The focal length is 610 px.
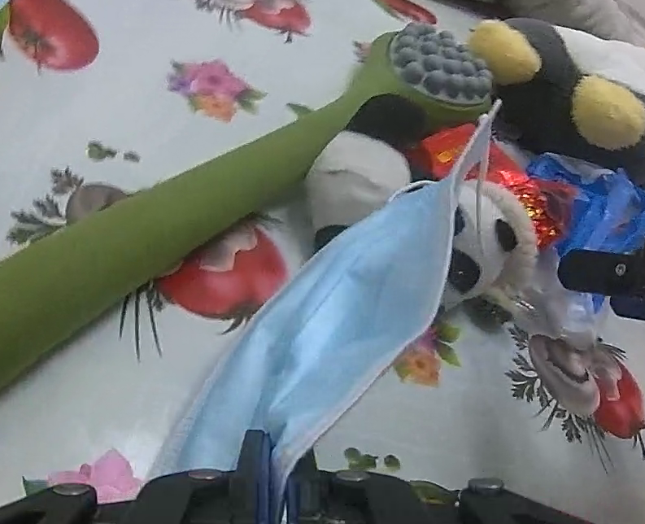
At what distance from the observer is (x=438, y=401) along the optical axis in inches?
10.82

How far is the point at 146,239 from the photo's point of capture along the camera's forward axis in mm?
225

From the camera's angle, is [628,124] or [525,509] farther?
[628,124]

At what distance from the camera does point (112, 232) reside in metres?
0.216

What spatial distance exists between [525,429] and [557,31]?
0.345 m

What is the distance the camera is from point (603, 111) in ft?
1.254

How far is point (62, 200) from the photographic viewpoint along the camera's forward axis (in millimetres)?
249

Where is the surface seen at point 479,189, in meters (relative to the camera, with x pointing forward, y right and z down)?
(0.296, 0.078, -0.037)

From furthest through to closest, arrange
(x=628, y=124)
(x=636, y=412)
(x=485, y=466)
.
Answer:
(x=628, y=124) → (x=636, y=412) → (x=485, y=466)

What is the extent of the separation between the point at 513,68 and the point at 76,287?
0.364 meters

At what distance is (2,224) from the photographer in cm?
22.3

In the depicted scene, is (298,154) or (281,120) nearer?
(298,154)

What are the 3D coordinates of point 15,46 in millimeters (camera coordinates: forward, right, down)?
(269, -154, -113)

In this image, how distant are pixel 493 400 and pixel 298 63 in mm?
255

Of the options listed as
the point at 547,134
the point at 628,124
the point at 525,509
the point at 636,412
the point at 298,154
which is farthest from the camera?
the point at 547,134

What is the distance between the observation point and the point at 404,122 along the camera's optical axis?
0.958ft

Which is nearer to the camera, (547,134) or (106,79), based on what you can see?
(106,79)

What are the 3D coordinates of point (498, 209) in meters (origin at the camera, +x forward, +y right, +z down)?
(0.295, 0.088, -0.027)

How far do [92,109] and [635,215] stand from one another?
335mm

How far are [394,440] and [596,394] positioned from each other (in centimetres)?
16.1

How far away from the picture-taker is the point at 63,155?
263 millimetres

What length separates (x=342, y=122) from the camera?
13.19 inches

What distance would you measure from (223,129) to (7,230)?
141 millimetres
